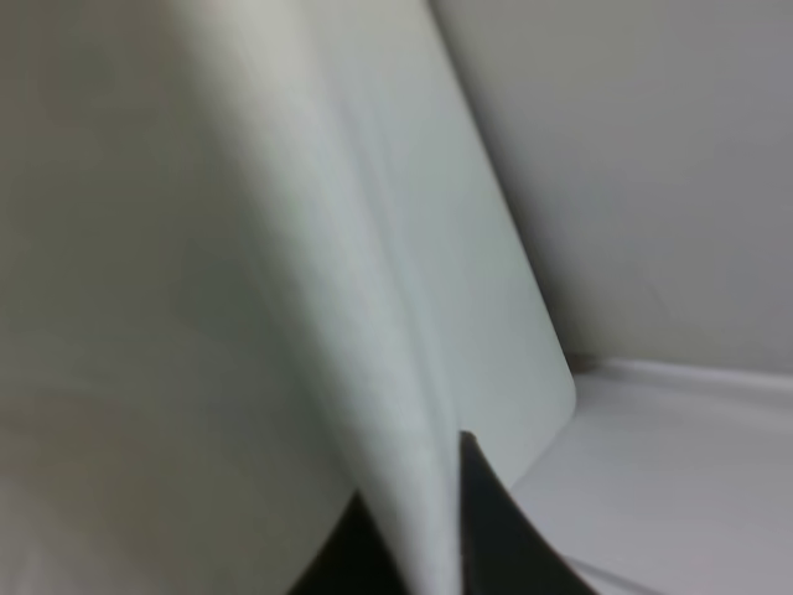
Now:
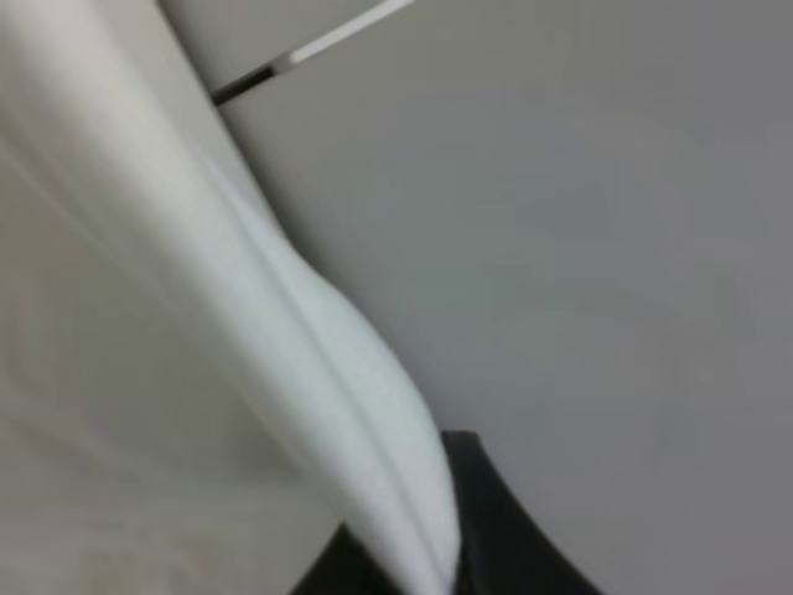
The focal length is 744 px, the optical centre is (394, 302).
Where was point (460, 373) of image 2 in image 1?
[556, 160]
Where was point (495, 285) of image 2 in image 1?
[589, 94]
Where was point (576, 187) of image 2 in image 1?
[650, 25]
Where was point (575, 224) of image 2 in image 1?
[647, 51]
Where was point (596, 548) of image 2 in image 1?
[632, 294]
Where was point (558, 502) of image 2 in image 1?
[610, 258]
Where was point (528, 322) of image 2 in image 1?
[607, 122]
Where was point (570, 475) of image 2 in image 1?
[621, 237]
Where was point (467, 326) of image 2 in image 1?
[566, 124]
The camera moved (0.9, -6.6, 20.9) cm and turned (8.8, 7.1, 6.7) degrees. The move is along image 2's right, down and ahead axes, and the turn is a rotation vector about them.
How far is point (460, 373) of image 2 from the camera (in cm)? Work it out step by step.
Match in image 1: (556, 160)
Lens distortion: small
With the camera's turn undone = (556, 160) rotated by (-8.8, -7.1, -6.7) degrees = (449, 265)
Disparity in y = 265 - 373 = -108 px
Pixels from centre = 265 - 302 = -37 px
Depth = (focal length · move down - pixels from centre · move ahead) / disparity = (744 · (-6.6) - (-37) · 20.9) / (-108) = (-4910.4 - (-773.3)) / (-108) = -4137.1 / (-108) = 38.3 cm
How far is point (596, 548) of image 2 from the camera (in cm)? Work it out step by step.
Match in image 1: (632, 294)
Lens distortion: small
With the camera's turn undone = (632, 294) rotated by (-8.8, -7.1, -6.7) degrees = (539, 385)
Disparity in y = 385 - 548 = -163 px
Pixels from centre = 385 - 302 = 83 px
Depth = (focal length · move down - pixels from centre · move ahead) / disparity = (744 · (-6.6) - 83 · 20.9) / (-163) = (-4910.4 - 1734.7) / (-163) = -6645.1 / (-163) = 40.8 cm
